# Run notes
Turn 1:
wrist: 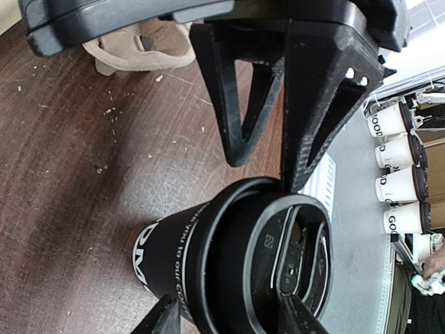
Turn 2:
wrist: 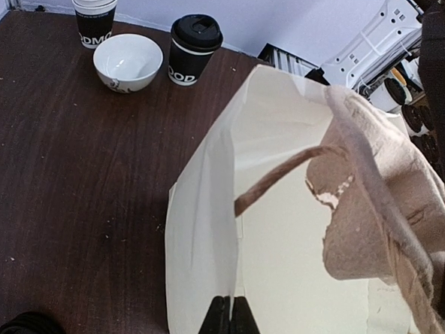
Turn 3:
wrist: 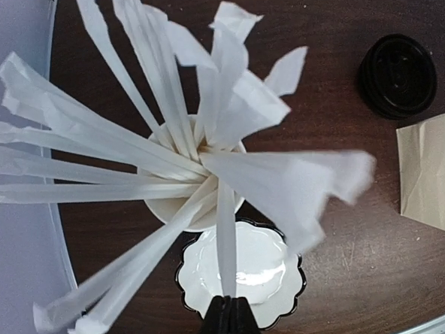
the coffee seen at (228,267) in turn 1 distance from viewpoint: 8.3 cm
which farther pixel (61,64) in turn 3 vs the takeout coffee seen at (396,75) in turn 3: pixel (61,64) in turn 3
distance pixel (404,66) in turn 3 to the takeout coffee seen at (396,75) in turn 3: 1.7 cm
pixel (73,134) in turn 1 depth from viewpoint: 16.2 cm
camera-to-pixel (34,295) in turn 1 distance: 11.9 cm
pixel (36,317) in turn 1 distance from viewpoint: 11.4 cm
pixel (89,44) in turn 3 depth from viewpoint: 32.0 cm
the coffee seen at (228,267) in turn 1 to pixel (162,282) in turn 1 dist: 5.2 cm
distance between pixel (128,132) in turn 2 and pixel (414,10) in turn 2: 47.0 cm
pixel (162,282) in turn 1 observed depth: 11.6 cm
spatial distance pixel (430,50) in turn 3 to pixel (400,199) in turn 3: 22.9 cm
